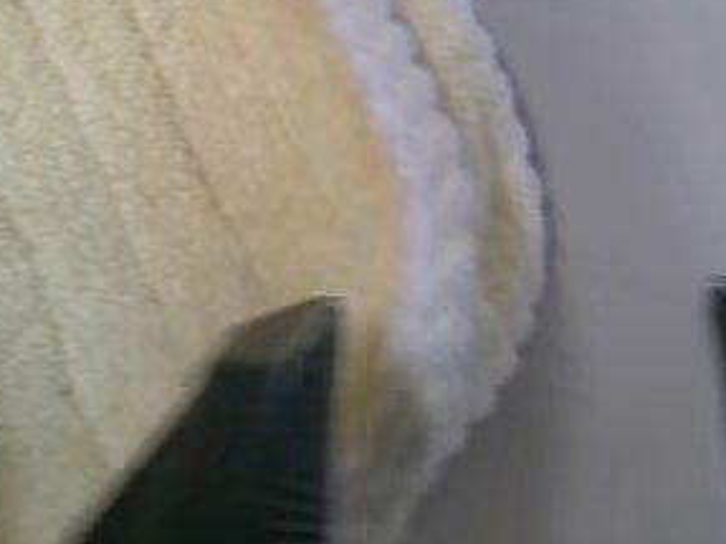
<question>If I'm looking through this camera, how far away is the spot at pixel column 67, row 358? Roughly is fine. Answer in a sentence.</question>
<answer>That's 11cm.</answer>
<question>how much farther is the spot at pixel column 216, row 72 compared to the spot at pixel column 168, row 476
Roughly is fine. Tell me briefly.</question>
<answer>Around 6cm deeper.</answer>
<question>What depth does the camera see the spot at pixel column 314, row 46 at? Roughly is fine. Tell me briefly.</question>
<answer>13cm, roughly.</answer>
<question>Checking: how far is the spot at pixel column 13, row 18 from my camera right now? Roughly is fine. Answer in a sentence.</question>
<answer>I'd estimate 13cm.</answer>
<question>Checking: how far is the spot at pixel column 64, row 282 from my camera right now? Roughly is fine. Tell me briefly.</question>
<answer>Roughly 12cm.</answer>
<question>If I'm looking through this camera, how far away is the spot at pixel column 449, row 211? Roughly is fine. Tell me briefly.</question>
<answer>About 11cm from the camera.</answer>
